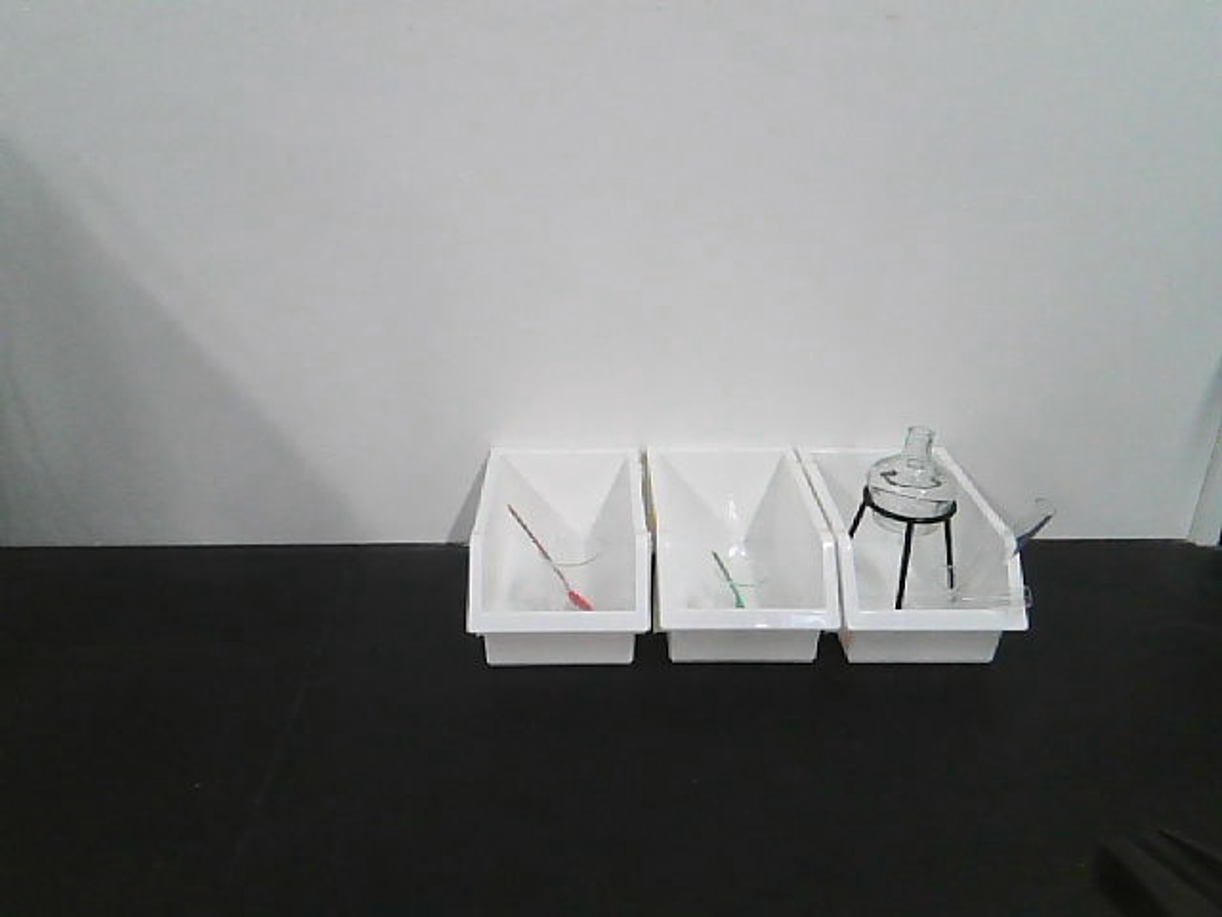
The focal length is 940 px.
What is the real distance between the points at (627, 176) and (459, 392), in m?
0.27
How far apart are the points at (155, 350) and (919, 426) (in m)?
0.78
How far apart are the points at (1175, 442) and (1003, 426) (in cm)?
18.2
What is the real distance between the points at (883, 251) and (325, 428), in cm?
58.3
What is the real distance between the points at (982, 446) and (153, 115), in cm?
86.9
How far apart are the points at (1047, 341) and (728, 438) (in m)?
0.33
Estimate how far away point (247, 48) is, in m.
0.82
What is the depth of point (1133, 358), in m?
0.95
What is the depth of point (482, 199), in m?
0.88
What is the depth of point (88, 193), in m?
0.87
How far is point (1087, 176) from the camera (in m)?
0.88
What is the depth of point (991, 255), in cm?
91.4
